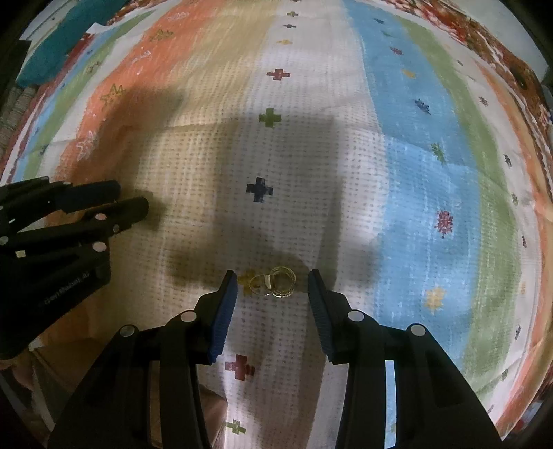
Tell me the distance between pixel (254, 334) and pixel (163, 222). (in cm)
Approx. 9.2 centimeters
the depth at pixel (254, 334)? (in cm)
Approx. 11.4 centimeters
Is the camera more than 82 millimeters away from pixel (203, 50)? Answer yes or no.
Yes
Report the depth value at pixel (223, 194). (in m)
Approx. 0.131 meters
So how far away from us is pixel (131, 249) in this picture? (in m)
Approx. 0.125 meters
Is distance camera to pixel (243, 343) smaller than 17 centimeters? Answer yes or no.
Yes
